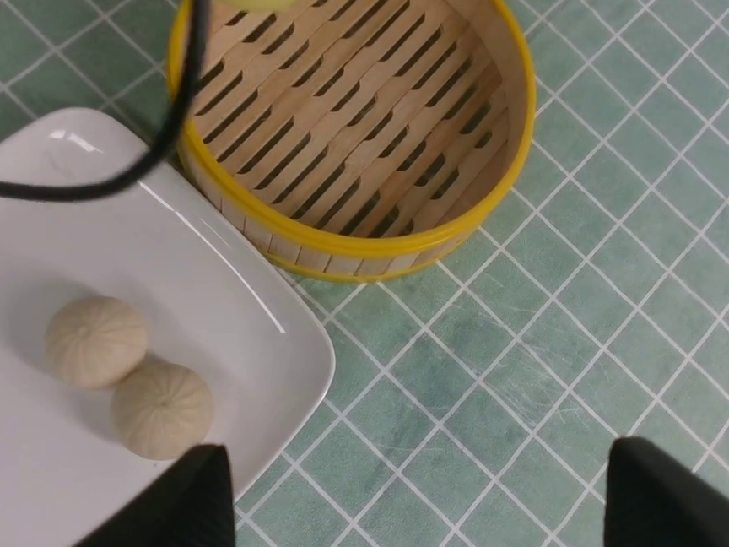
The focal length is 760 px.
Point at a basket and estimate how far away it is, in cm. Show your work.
Position in the image: (353, 148)
Edges: (184, 131), (531, 131)
Span in pixels = 531 - 184 = 347 px
True span: about 20.8 cm
Depth = focal length * true span / span in pixels = 760 * 20.8 / 347 = 45.6 cm
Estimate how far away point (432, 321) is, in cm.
49.7
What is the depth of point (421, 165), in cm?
49.9
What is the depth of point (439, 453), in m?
0.474
